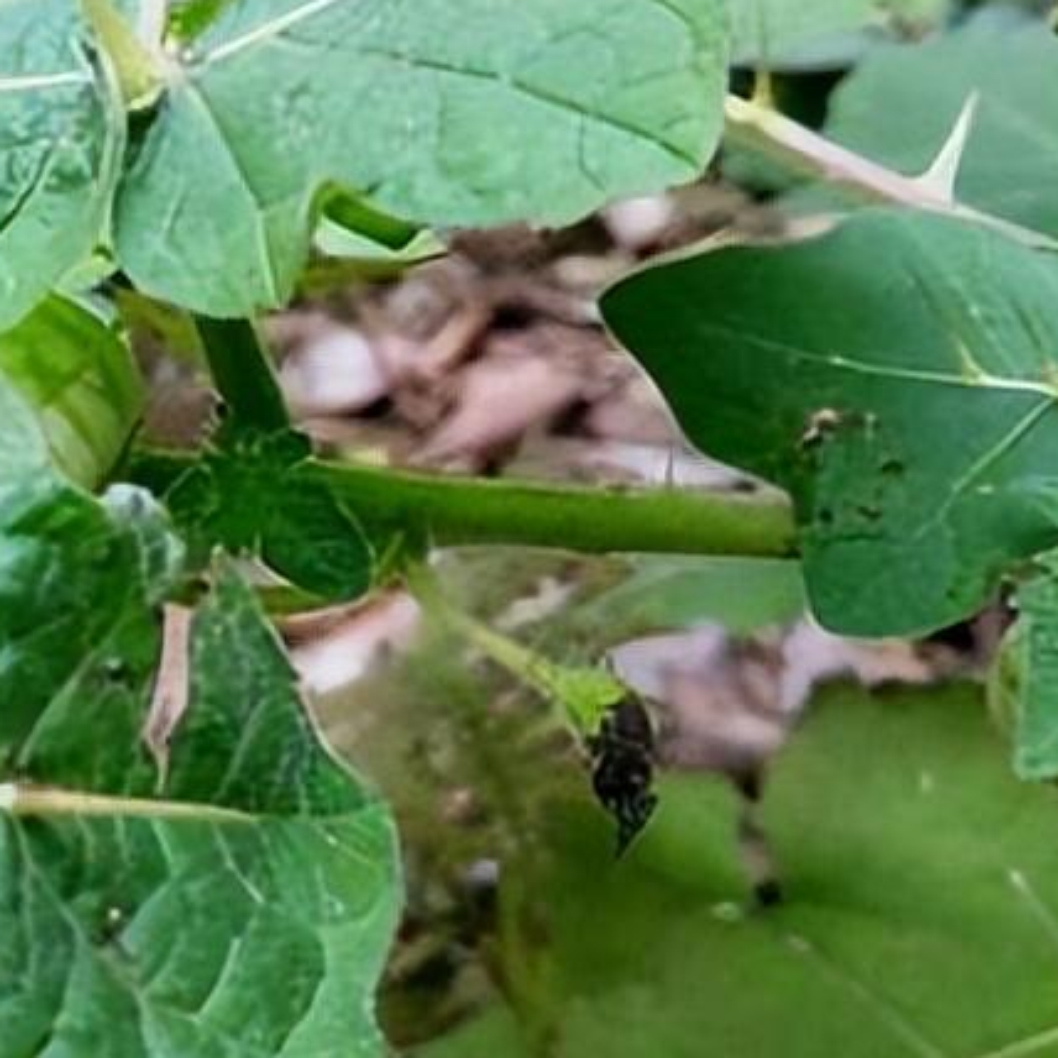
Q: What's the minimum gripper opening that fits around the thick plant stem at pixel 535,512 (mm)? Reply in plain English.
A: For the thick plant stem at pixel 535,512, the width is 6 mm.
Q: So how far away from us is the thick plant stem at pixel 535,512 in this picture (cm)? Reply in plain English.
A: Along the camera's viewing axis, the thick plant stem at pixel 535,512 is 34.5 cm out.
